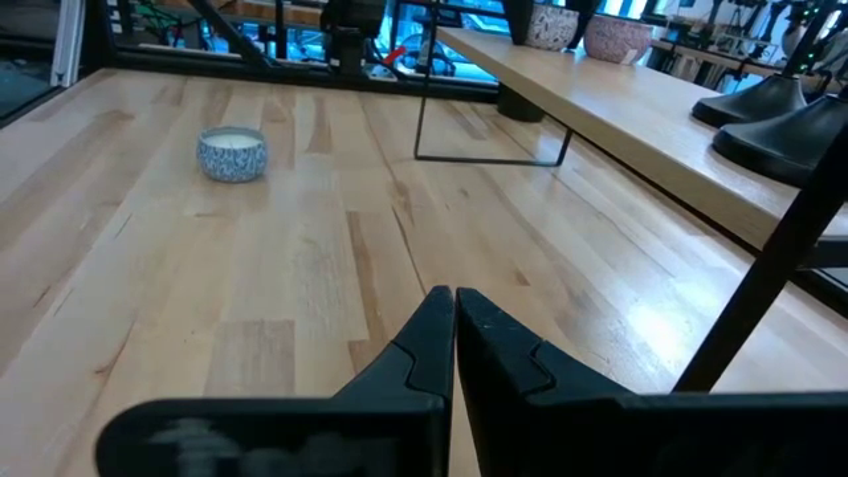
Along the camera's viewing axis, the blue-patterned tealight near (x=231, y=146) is 0.384m out.
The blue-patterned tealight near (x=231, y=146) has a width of 0.058m.
